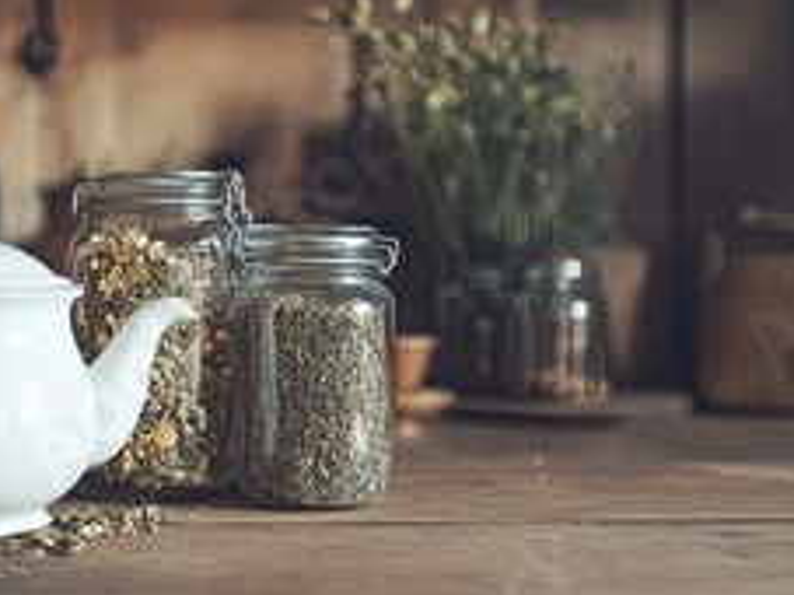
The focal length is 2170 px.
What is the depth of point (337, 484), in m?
1.154
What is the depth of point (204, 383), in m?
1.183
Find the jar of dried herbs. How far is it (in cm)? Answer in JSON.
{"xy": [190, 355], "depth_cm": 117.6}
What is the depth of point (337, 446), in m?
1.151
